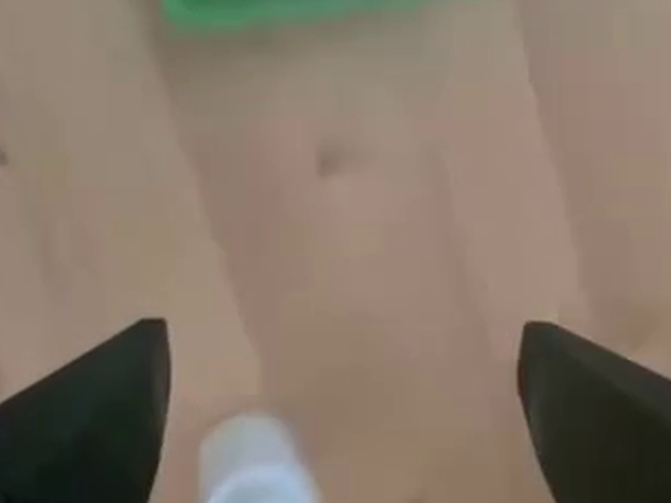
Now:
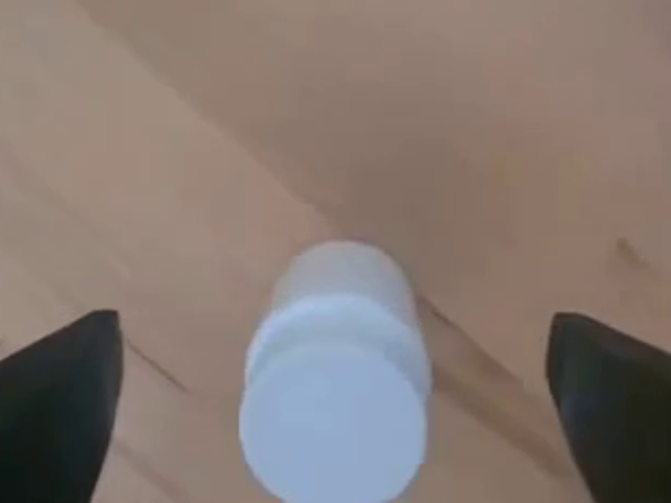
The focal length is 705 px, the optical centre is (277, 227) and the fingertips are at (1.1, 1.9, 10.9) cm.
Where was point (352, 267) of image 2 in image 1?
[276, 443]
